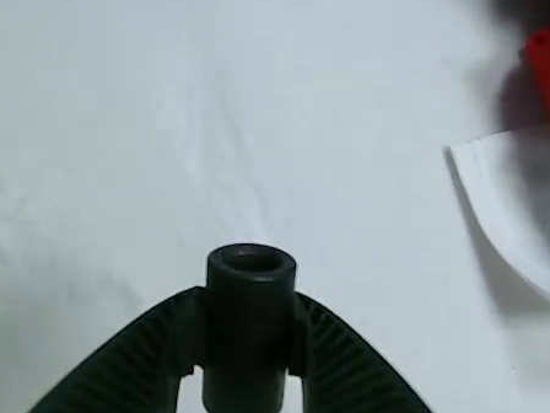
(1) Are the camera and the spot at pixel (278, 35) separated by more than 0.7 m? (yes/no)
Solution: No.
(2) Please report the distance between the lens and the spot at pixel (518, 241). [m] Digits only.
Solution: 0.269
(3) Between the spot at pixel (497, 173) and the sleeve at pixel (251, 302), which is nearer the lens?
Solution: sleeve at pixel (251, 302)
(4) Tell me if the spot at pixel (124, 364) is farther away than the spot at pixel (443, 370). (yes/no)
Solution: No.
